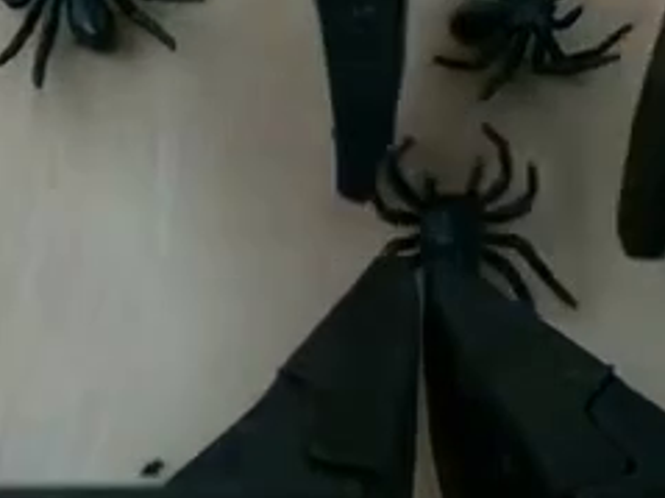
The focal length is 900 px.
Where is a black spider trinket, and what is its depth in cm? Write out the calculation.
Pixel: (457, 221)
Endpoints: (388, 254), (526, 212)
Span in pixels = √((526 - 388)² + (254 - 212)²) = 144 px
Physical span ≈ 2.0 cm
Distance = focal length · physical span / span in pixels = 900 · 2.0 / 144 = 12.5 cm
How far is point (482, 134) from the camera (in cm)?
12.9
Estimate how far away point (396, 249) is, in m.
0.117
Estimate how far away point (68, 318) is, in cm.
10.9
